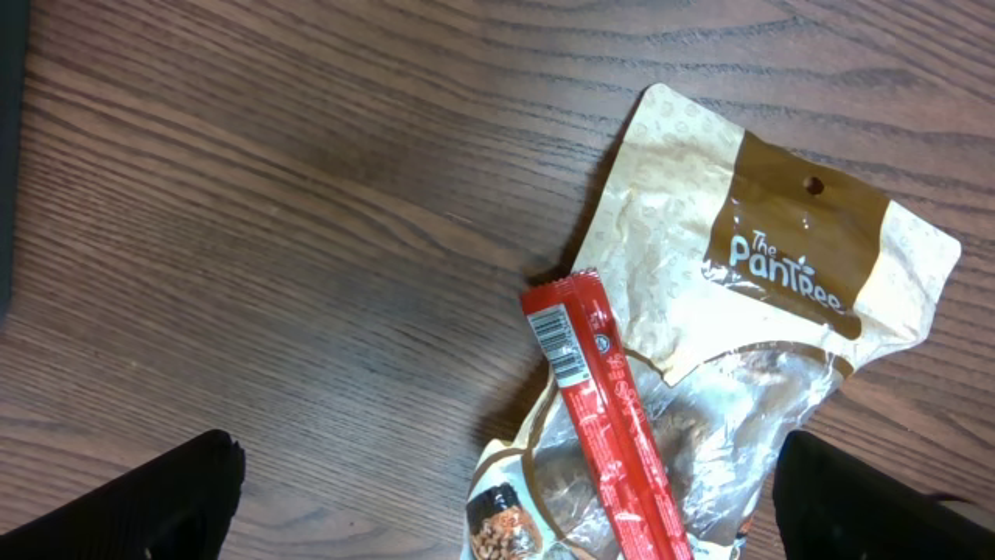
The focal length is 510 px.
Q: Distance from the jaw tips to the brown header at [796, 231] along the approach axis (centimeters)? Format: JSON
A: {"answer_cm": 11.2}
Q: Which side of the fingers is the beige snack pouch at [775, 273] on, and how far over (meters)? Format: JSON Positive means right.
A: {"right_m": 0.106}
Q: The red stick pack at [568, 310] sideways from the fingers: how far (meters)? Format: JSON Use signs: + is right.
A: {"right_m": 0.028}
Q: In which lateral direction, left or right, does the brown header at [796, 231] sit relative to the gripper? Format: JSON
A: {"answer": "right"}
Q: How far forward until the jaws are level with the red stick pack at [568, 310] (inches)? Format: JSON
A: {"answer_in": 4.2}
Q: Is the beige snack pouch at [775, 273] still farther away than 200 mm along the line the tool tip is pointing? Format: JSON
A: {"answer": false}
